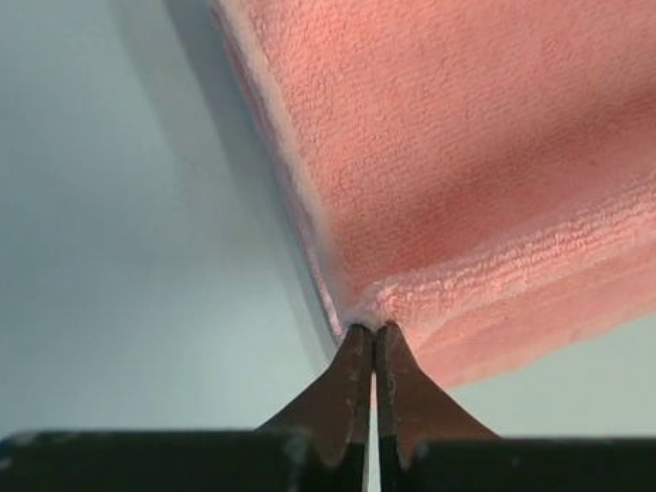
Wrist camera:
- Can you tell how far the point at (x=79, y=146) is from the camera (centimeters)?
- 18.5 cm
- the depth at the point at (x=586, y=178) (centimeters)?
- 18.9 cm
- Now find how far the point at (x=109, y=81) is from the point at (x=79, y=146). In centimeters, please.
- 2.2 cm
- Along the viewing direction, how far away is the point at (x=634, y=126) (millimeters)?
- 192 mm
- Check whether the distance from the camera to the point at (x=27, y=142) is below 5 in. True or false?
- false
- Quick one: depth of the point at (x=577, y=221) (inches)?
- 6.1 in
